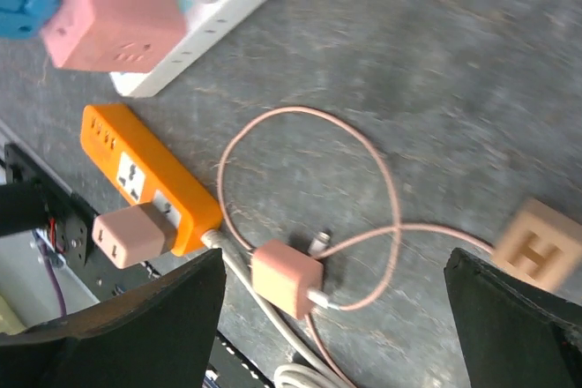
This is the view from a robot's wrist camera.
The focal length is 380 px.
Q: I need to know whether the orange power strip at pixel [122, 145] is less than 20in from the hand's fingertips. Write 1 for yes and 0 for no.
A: 1
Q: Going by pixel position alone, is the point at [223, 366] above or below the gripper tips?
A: Below.
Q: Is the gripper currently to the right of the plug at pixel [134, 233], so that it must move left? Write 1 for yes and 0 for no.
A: 1
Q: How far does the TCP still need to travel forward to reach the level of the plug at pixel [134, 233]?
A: 3.4in.
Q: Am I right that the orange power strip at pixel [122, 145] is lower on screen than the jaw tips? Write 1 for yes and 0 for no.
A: 0.
